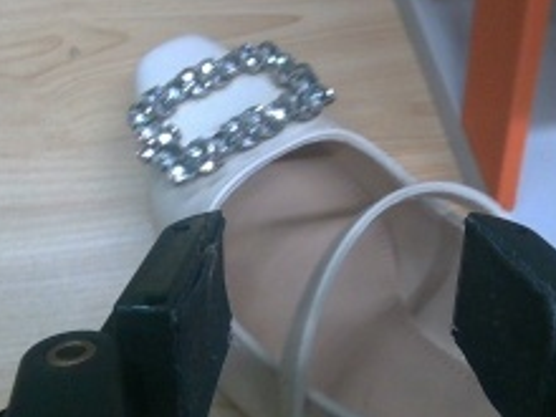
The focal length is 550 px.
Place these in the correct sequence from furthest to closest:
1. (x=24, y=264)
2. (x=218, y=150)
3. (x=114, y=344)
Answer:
(x=24, y=264), (x=218, y=150), (x=114, y=344)

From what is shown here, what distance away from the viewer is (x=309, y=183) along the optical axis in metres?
0.169

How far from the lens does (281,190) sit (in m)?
0.167

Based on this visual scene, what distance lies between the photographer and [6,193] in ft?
0.642

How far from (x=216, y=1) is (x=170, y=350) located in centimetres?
19.9

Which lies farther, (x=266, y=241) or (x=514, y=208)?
(x=514, y=208)

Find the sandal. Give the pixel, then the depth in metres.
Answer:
[314, 228], 0.171 metres

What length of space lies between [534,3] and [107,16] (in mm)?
164

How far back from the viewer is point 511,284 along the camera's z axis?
0.082 meters

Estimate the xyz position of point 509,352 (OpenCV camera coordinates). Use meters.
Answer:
(0.036, 0.022, 0.082)

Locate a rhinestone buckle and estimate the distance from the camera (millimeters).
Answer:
[226, 114], 165 millimeters

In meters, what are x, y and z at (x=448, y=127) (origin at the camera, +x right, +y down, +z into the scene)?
(0.067, -0.032, 0.216)

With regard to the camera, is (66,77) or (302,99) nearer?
(302,99)

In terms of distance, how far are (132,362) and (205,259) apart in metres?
0.021

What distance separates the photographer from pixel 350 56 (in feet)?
0.765

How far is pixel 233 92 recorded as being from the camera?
169 mm

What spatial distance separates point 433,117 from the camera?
223 mm

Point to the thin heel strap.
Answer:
[352, 241]

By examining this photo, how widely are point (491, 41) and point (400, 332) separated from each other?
99 mm

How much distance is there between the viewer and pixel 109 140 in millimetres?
208
